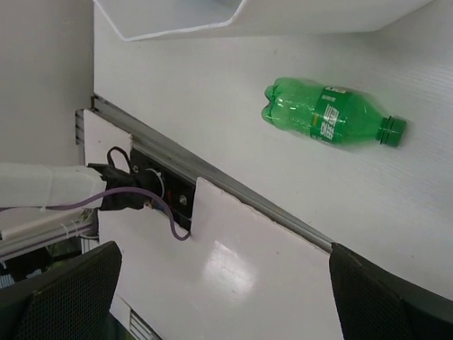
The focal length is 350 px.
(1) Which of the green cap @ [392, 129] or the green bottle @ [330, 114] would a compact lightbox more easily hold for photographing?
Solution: the green cap
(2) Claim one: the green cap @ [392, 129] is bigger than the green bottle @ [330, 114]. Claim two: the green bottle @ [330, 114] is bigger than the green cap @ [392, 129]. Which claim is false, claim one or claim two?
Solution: claim one
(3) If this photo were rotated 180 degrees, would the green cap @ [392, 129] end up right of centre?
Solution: no
